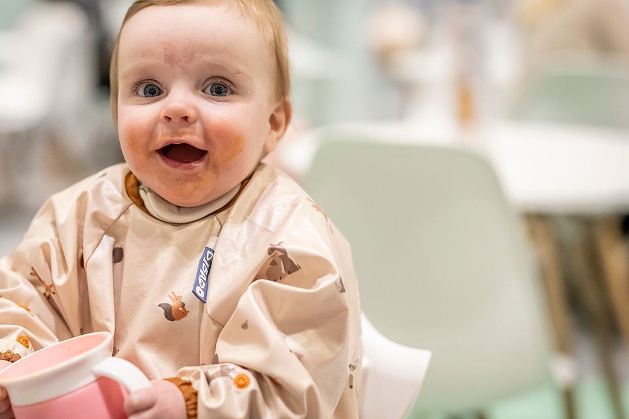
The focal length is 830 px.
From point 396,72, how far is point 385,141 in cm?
358

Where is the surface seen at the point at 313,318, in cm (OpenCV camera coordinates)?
(0, 8, 58)

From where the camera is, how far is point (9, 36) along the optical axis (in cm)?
518

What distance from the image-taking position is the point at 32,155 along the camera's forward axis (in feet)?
14.6

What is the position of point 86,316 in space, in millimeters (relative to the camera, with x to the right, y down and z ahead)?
(-182, 85, 654)

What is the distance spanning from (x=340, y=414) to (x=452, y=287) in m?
0.55

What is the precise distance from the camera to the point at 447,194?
1171 millimetres

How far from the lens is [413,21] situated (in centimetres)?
468

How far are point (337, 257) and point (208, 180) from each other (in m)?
0.11

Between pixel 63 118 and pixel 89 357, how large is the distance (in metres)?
3.84

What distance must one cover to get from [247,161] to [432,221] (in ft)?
1.93

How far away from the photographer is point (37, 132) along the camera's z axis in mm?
4228

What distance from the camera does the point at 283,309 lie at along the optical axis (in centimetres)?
57

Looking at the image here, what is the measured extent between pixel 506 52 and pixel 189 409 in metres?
3.94

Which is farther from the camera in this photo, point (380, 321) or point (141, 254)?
point (380, 321)

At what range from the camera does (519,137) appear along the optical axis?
2031 mm

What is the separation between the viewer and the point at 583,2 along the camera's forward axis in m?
2.53

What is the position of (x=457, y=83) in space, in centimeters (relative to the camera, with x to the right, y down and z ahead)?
(33, -29, 193)

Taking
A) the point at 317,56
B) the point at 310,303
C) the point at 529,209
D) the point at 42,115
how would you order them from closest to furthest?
the point at 310,303, the point at 529,209, the point at 42,115, the point at 317,56

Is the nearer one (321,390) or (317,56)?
(321,390)

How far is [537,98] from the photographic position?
8.35 ft

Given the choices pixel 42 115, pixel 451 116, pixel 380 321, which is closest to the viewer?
pixel 380 321

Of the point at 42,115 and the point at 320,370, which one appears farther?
the point at 42,115
